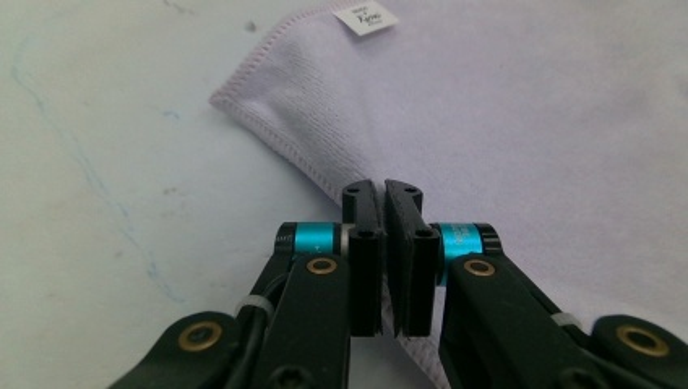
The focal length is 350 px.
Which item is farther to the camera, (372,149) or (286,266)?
(372,149)

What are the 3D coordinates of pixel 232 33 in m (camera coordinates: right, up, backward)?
(-0.052, 0.075, -0.163)

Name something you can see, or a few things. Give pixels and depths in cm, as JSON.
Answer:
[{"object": "towel", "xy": [503, 122], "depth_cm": 14.8}]

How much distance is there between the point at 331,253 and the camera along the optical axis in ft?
0.268

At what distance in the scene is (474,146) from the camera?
5.58 inches

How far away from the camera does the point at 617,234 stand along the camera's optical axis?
12.8 centimetres

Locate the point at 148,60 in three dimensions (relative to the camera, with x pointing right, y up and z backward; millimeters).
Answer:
(-86, 59, -153)

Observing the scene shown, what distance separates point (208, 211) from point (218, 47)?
0.265ft

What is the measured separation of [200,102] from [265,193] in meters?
0.051

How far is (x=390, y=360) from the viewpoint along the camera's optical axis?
0.098m

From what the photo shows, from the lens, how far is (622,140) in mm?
147

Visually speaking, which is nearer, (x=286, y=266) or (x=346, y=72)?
(x=286, y=266)

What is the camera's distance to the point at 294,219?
4.80 inches

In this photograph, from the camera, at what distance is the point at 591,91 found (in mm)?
158

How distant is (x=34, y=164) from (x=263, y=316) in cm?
12.3

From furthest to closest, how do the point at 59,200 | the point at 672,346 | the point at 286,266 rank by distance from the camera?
the point at 59,200 → the point at 286,266 → the point at 672,346

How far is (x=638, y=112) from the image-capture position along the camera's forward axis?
0.154 m

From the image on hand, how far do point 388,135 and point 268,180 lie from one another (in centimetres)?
5.1
